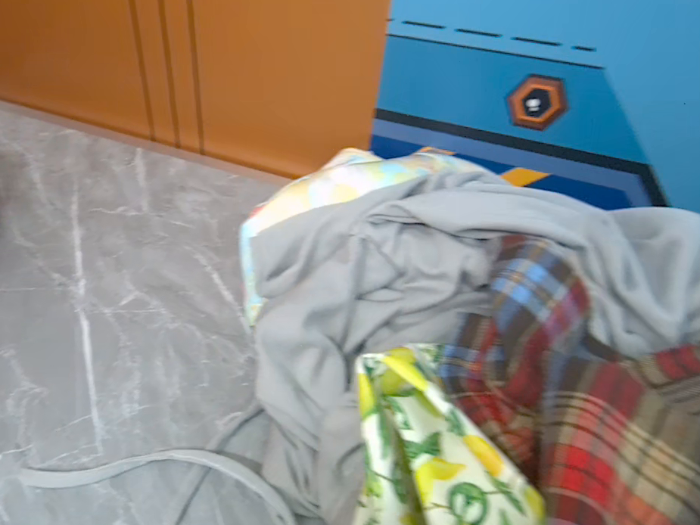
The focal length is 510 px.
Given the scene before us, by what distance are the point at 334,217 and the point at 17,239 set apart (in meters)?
0.315

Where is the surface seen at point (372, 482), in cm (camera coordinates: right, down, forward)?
(0.9, 9.6, 23.9)

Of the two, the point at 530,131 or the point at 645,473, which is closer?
the point at 645,473

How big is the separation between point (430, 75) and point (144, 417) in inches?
14.46

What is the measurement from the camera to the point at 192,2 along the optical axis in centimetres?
50.8

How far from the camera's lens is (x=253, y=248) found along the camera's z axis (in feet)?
1.275

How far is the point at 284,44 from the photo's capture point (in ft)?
1.665

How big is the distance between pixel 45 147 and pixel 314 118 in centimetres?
32.2

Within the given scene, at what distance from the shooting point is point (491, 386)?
275 mm

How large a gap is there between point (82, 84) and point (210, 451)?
50.4cm

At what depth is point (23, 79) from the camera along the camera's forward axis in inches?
24.88

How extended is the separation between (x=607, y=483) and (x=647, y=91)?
1.118ft

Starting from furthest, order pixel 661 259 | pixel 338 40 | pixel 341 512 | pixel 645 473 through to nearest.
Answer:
pixel 338 40 > pixel 661 259 > pixel 341 512 > pixel 645 473

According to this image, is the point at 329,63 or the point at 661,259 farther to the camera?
the point at 329,63

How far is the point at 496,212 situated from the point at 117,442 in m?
0.289

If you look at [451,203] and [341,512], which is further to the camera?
[451,203]

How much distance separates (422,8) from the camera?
45.9cm

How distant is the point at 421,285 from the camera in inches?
13.79

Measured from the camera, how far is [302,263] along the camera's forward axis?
1.227 ft

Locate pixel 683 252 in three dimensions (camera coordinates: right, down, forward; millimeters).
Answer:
(186, -4, 342)

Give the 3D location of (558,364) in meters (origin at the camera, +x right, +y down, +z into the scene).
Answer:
(0.087, 0.043, 0.245)

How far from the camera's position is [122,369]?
0.359 metres

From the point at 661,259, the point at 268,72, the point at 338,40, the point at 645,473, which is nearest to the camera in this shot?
the point at 645,473
